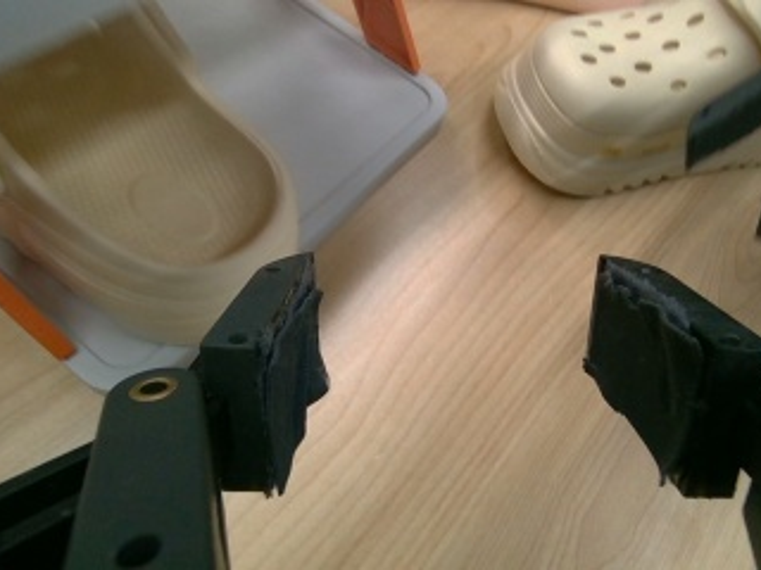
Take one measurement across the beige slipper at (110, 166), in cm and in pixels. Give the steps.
Real span ≈ 8.8 cm
Edge pixels: (22, 249), (198, 86)
Span in the image = √((198 − 22)² + (249 − 86)²) = 240 px
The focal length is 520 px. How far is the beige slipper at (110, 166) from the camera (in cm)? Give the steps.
Depth = focal length × real span ÷ span in the image = 520 × 8.8 ÷ 240 = 19.1 cm
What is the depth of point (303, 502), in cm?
20.3
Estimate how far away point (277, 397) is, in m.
0.079
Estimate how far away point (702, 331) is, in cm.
7.4
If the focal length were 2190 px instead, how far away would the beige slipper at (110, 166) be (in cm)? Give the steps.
Depth = focal length × real span ÷ span in the image = 2190 × 8.8 ÷ 240 = 80.3 cm
